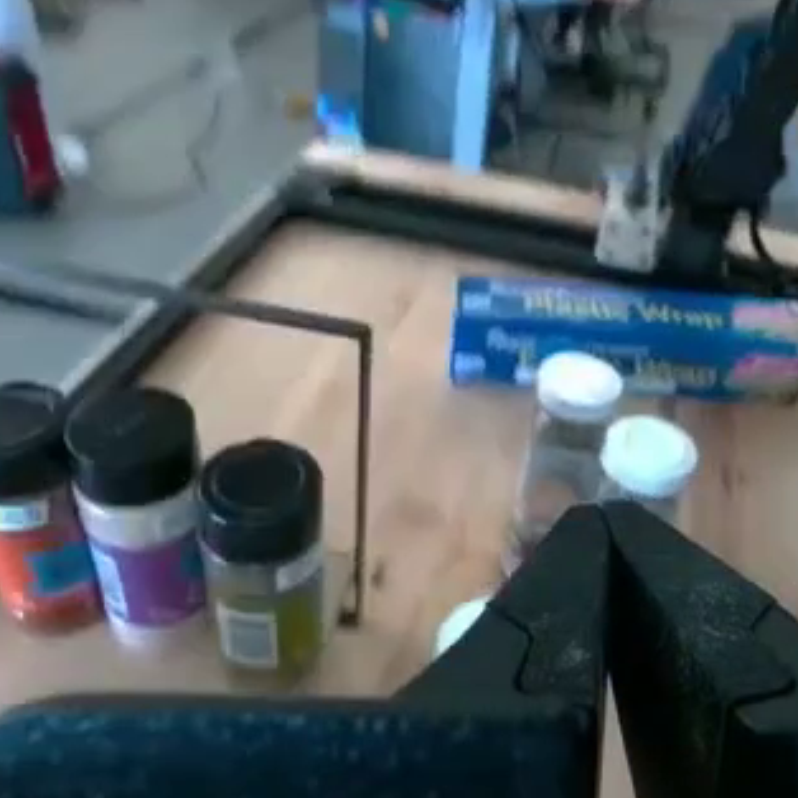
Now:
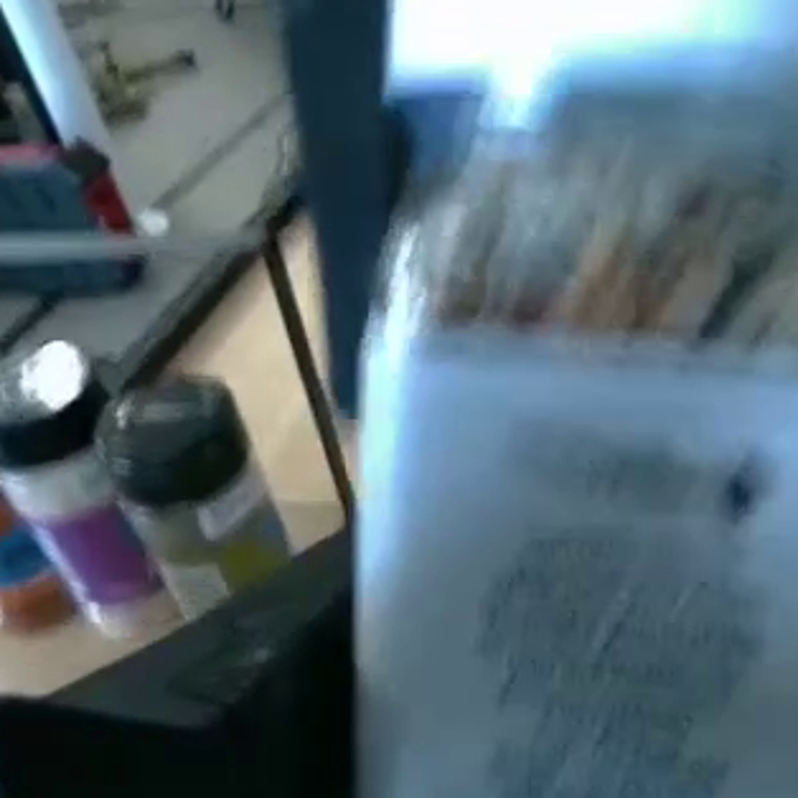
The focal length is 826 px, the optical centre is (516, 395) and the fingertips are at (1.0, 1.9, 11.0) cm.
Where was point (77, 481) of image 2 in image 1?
[159, 518]
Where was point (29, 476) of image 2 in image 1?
[118, 508]
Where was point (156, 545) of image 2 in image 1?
[220, 587]
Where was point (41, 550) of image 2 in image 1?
[93, 567]
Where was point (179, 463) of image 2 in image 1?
[275, 528]
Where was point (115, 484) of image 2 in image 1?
[208, 533]
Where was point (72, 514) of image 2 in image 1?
[144, 546]
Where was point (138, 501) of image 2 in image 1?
[222, 552]
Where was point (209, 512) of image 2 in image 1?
[286, 571]
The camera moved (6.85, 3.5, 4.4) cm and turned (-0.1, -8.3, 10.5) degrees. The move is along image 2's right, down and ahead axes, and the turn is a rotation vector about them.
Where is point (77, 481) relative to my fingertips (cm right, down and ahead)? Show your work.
Match in image 1: (159, 518)
Lens distortion: small
Corrected for the turn = (159, 518) rotated by (0.1, 8.3, -10.5) degrees = (319, 560)
Shift in x = 319 - 77 = 242 px
Pixels from centre = 319 - 516 = -197 px
Depth = (focal length * move right - pixels from centre * move ahead) / shift = (826 * 6.85 - (-197) * 4.4) / 242 = (5658.1 - (-866.8)) / 242 = 6524.9 / 242 = 27.0 cm
Right of the camera ≈ -14.5 cm
Down from the camera ≈ 2.8 cm
Offset = (right, down, depth) - fingertips = (-14.5, 2.8, 27.0) - (1.0, 1.9, 11.0) = (-15.5, 0.9, 16.0) cm
Between the fingers? no
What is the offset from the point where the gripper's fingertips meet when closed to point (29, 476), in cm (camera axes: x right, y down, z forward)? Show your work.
Match in image 1: (118, 508)
Lens distortion: small
Corrected for the turn = (118, 508) rotated by (0.1, 8.3, -10.5) degrees = (281, 557)
Shift in x = 281 - 29 = 252 px
Pixels from centre = 281 - 516 = -235 px
Depth = (focal length * move right - pixels from centre * move ahead) / shift = (826 * 6.85 - (-235) * 4.4) / 252 = (5658.1 - (-1034)) / 252 = 6692.1 / 252 = 26.6 cm
Right of the camera ≈ -15.9 cm
Down from the camera ≈ 2.6 cm
Offset = (right, down, depth) - fingertips = (-15.9, 2.6, 26.6) - (1.0, 1.9, 11.0) = (-16.9, 0.7, 15.6) cm
Between the fingers? no
